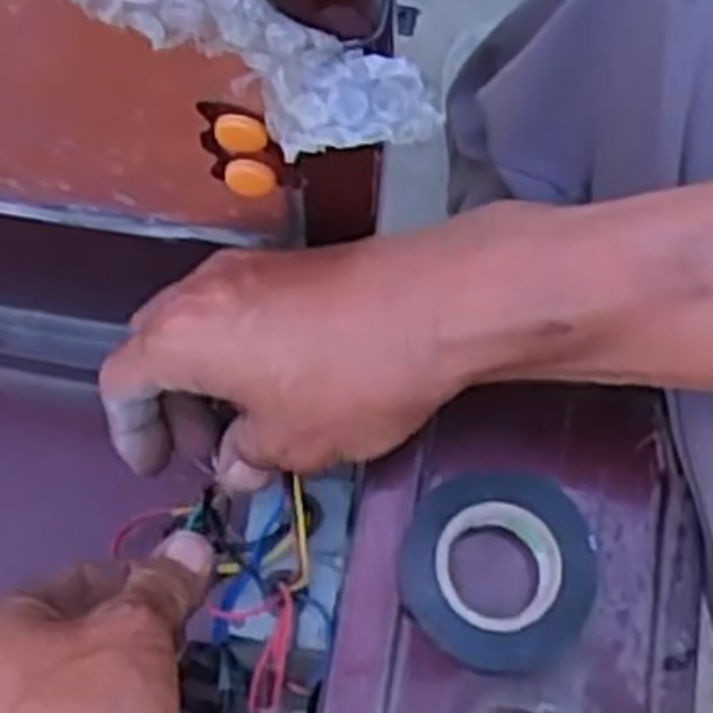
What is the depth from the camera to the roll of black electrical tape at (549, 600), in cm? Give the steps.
Opposite edges: (497, 470), (497, 674)
Physical span across the view ≈ 6.4 cm
Apparent span = 674 − 470 = 204 px
Focal length ≈ 1150 px
Depth = focal length × physical span ÷ apparent span = 1150 × 6.4 ÷ 204 = 36.1 cm
